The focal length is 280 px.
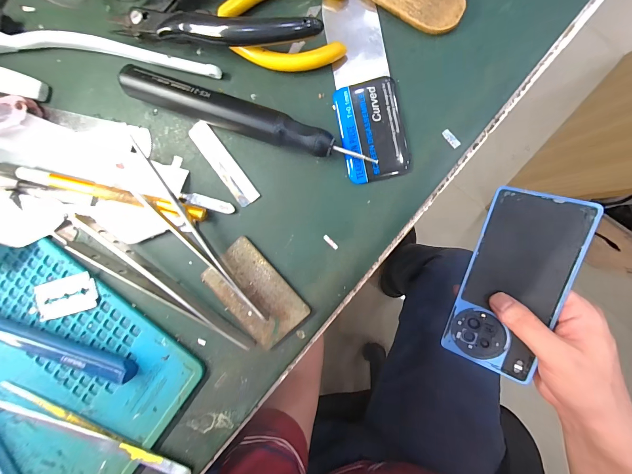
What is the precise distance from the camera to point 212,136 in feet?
0.551

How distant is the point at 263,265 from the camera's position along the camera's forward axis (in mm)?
165

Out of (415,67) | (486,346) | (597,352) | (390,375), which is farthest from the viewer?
(390,375)

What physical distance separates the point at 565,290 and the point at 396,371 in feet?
0.881

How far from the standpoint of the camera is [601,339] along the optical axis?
0.212m

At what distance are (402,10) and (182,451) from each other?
287 mm

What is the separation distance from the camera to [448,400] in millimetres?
412

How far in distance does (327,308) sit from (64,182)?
168mm

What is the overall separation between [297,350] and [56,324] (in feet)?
0.511

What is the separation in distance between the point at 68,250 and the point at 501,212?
326 mm

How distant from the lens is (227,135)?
0.168 meters

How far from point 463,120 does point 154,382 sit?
9.35 inches

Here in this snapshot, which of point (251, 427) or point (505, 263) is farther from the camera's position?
point (251, 427)

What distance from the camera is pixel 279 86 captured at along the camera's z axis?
0.163m

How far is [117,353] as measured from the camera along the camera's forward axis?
17.7 cm

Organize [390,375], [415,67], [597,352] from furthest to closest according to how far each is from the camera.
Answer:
[390,375] → [597,352] → [415,67]

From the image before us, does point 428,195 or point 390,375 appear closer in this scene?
point 428,195

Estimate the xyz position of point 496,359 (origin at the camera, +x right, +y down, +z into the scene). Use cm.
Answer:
(16.4, 11.1, 25.4)

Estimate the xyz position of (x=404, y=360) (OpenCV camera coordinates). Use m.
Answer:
(0.135, 0.188, 0.427)

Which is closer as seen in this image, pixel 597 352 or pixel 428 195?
pixel 428 195

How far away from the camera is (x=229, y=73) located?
16.5 centimetres

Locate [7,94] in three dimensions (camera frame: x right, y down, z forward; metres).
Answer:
(-0.187, -0.087, 0.171)

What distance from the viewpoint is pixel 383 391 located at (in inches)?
17.27
